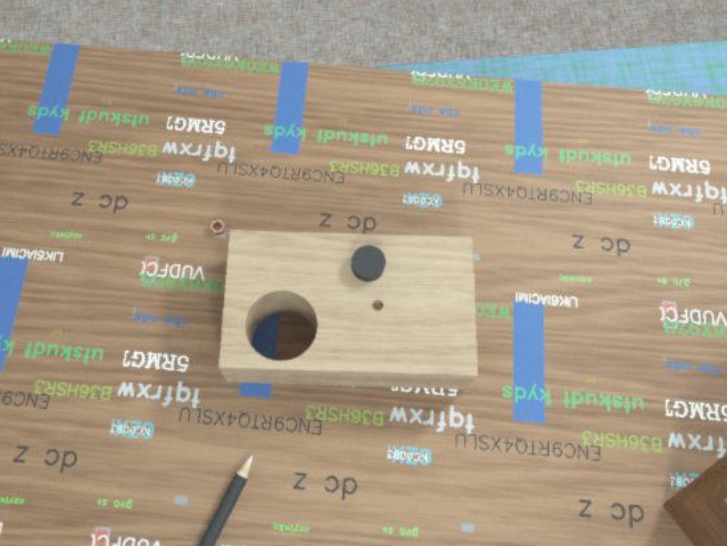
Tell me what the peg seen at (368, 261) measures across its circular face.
2.2 centimeters.
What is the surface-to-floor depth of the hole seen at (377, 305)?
0.5 centimeters.
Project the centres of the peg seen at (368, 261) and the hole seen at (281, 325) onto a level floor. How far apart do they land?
6.8 centimeters.
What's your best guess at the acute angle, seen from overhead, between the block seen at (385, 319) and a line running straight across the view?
1 degree.
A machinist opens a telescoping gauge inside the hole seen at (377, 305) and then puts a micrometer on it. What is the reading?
0.7 centimeters.
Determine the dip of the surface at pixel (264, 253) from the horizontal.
0 degrees.
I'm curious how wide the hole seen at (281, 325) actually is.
4.6 centimeters.
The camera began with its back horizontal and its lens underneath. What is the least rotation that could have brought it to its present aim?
19 degrees.
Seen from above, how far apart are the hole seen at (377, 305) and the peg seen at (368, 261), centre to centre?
2.7 centimeters.
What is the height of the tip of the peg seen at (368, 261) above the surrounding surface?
0.9 centimeters.
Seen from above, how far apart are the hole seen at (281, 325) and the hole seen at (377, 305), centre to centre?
6.2 centimeters.
